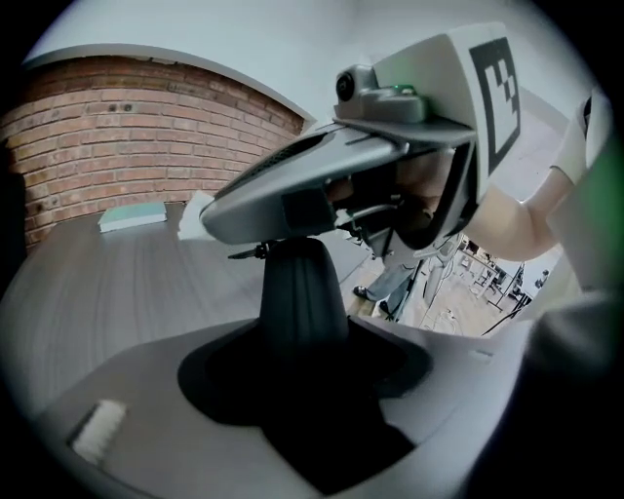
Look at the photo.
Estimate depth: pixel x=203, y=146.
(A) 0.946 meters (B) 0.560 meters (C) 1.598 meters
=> B
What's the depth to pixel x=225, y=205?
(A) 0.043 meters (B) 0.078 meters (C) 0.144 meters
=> B
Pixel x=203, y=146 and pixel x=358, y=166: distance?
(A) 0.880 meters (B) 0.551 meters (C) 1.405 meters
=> A
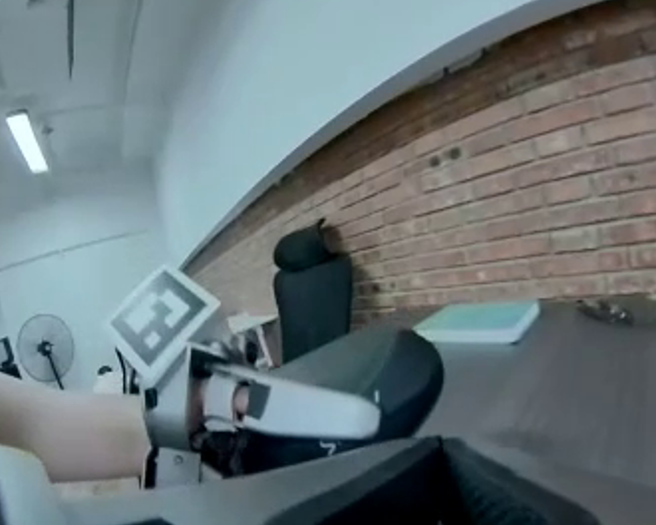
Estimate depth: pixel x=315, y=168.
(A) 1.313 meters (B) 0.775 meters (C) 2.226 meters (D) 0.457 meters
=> A
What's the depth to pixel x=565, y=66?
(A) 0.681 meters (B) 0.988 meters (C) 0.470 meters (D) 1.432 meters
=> C
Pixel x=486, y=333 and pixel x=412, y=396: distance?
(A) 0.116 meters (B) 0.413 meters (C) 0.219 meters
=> B
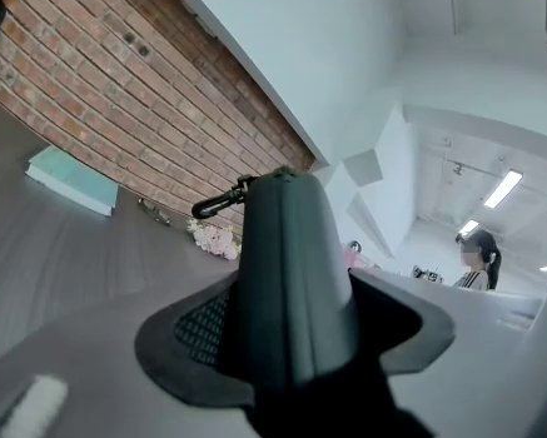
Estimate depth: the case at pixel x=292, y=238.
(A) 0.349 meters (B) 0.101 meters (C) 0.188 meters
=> B
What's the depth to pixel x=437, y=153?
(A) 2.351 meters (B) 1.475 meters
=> A
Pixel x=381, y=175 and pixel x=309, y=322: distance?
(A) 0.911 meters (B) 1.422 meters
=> B
